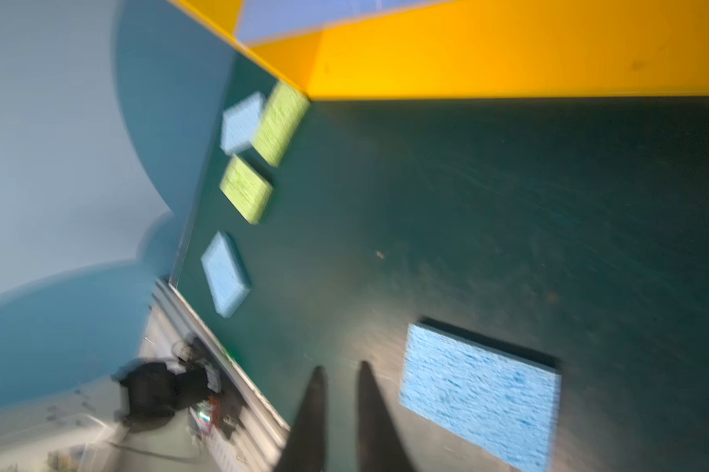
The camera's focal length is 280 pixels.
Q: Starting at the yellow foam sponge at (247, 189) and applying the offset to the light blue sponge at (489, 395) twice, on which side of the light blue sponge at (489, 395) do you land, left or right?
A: Right.
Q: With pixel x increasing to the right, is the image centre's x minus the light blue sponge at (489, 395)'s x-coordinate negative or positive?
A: Negative.
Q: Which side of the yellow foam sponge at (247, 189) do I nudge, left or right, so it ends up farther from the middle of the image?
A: Right.
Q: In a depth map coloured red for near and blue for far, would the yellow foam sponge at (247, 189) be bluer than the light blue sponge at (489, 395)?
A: Yes.
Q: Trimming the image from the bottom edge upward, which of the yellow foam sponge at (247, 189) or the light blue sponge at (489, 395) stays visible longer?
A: The yellow foam sponge.
